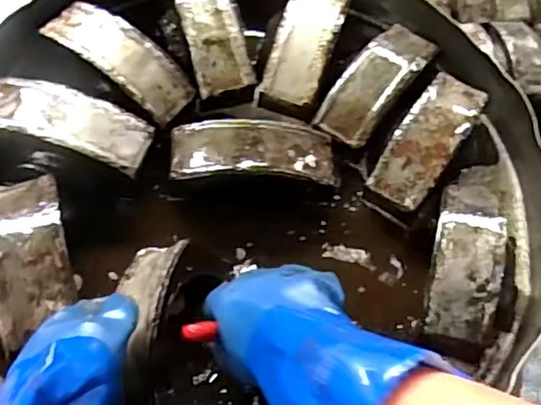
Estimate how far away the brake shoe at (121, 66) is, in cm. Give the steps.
Edge pixels: (63, 11), (185, 105)
True size parallel to the image plane: about 15.9 cm
Size in pixels = sqrt((185 - 63)^2 + (105 - 11)^2) = 154 px
Focal length: about 620 px
Depth = focal length * true size / size in pixels = 620 * 15.9 / 154 = 64.0 cm
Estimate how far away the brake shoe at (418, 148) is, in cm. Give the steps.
Edge pixels: (465, 83), (377, 210)
True size parallel to the image plane: about 15.9 cm
Size in pixels = sqrt((465 - 377)^2 + (210 - 83)^2) = 155 px
Depth = focal length * true size / size in pixels = 620 * 15.9 / 155 = 63.6 cm
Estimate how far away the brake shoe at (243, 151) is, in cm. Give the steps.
Edge pixels: (171, 148), (332, 154)
True size parallel to the image plane: about 15.9 cm
Size in pixels = sqrt((332 - 171)^2 + (154 - 148)^2) = 161 px
Depth = focal length * true size / size in pixels = 620 * 15.9 / 161 = 61.2 cm
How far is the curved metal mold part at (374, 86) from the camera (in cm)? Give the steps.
Edge pixels: (411, 32), (330, 135)
True size parallel to the image plane: about 14.0 cm
Size in pixels = sqrt((411 - 330)^2 + (135 - 32)^2) = 131 px
Depth = focal length * true size / size in pixels = 620 * 14.0 / 131 = 66.3 cm
